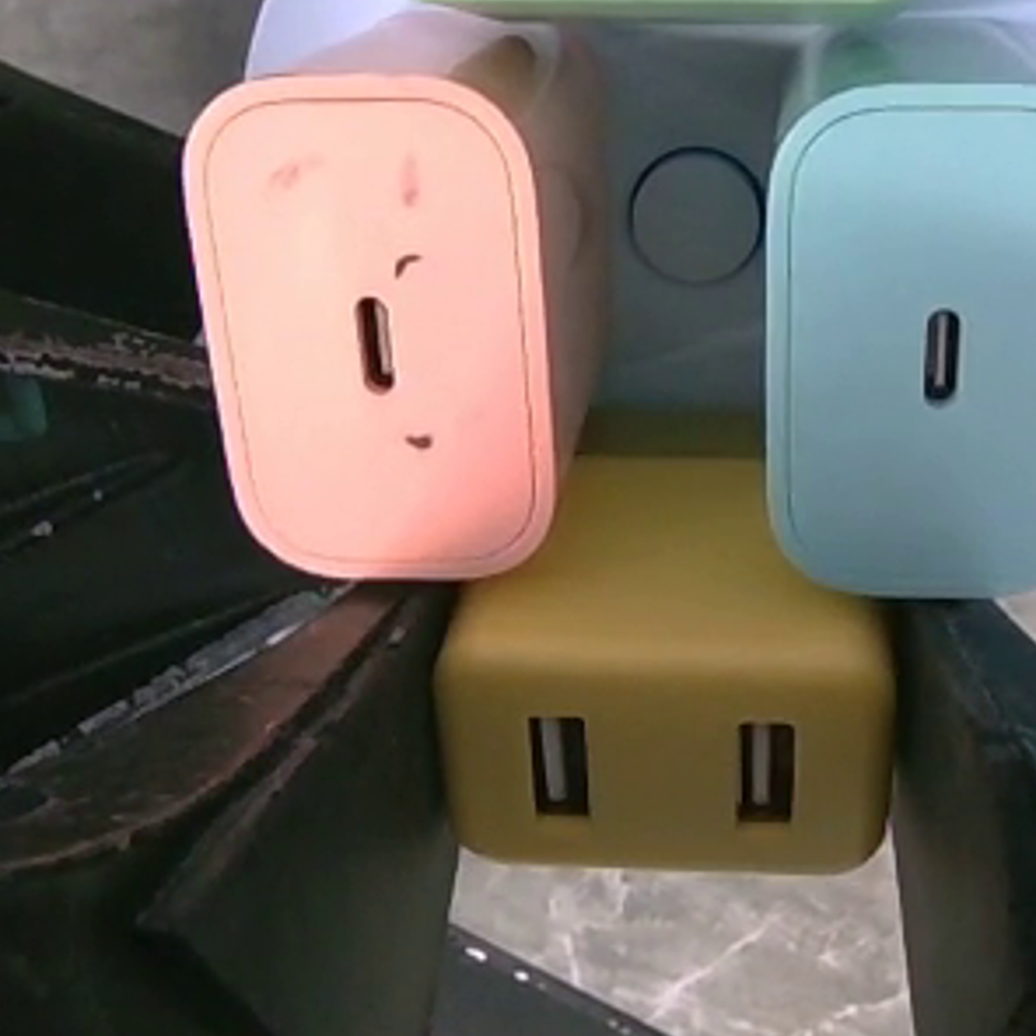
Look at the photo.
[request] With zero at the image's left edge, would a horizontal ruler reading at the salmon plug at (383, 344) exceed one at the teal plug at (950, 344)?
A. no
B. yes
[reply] A
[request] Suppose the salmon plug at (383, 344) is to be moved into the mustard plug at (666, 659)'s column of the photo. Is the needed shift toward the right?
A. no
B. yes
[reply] B
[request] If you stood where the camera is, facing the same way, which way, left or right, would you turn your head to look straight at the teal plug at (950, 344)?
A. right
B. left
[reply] A
